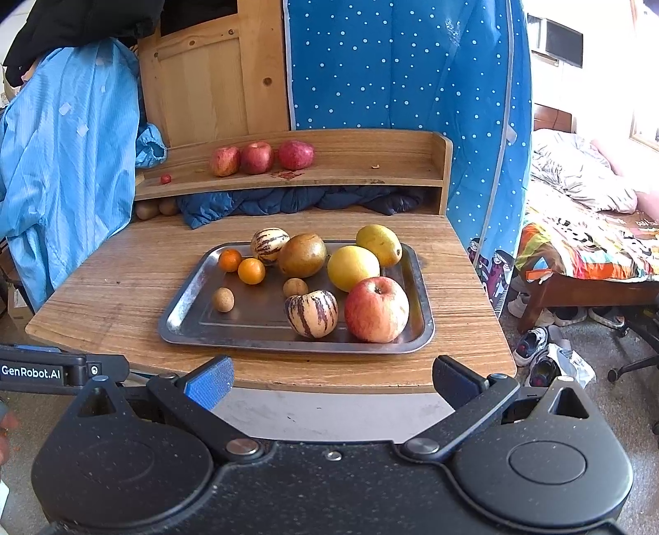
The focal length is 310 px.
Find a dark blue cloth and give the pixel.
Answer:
[288, 201]

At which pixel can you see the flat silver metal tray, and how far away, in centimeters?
(185, 312), 34.8 centimeters

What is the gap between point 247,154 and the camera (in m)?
0.529

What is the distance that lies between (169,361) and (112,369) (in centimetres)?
14.1

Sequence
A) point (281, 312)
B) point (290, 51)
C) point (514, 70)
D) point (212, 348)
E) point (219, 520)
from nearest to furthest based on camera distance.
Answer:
point (219, 520)
point (212, 348)
point (281, 312)
point (514, 70)
point (290, 51)

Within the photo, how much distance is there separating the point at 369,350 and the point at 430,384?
0.065m

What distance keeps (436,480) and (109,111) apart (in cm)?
79.4

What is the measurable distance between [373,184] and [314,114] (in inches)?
7.76

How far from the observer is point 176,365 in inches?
11.26

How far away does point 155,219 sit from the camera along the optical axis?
0.589 metres

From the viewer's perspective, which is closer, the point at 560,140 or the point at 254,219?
the point at 254,219

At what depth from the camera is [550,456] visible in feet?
0.146

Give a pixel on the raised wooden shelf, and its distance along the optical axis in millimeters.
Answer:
(370,173), 526 millimeters

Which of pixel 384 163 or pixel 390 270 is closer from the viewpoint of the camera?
pixel 390 270

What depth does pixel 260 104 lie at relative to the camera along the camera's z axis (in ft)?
1.767

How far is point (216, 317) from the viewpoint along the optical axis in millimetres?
343

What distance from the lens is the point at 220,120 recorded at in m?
0.566

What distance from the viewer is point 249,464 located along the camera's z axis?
0.165 ft

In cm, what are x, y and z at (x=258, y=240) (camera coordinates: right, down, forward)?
(-9.8, -5.6, 38.8)

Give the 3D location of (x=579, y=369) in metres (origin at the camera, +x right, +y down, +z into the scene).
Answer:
(0.917, 0.322, 0.838)
